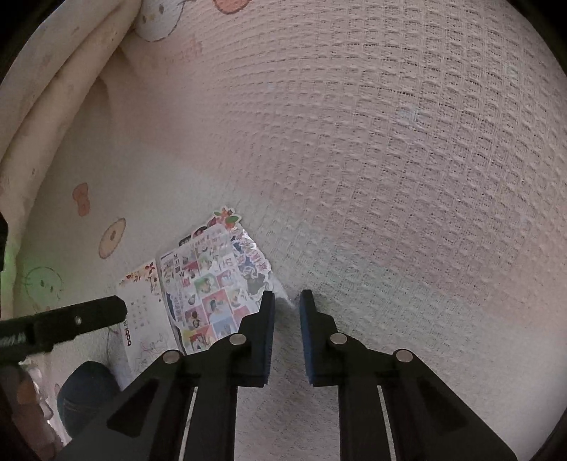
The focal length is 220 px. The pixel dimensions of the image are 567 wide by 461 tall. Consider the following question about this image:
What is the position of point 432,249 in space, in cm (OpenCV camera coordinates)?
(8.0, 0.6, 9.7)

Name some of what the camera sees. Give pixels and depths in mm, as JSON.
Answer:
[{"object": "sticker sheet", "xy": [209, 283], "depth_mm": 136}]

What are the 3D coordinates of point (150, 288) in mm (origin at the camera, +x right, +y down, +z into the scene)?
(-102, 39, 141)

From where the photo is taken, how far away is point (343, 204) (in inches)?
4.78

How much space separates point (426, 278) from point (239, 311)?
0.109 meters

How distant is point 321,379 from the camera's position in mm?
65

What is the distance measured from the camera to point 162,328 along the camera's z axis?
127mm

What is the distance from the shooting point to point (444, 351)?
0.077m

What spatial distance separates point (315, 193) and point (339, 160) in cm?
2.6

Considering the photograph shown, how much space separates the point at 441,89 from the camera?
70mm

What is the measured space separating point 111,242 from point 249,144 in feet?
0.561

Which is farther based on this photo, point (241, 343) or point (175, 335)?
point (175, 335)

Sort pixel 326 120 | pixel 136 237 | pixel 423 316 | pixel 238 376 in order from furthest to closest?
pixel 136 237, pixel 326 120, pixel 423 316, pixel 238 376

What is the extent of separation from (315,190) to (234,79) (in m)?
0.116

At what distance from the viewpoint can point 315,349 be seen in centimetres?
7.8

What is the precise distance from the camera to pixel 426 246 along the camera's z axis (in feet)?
0.325

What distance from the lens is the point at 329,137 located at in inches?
4.71

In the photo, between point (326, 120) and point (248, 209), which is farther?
point (248, 209)
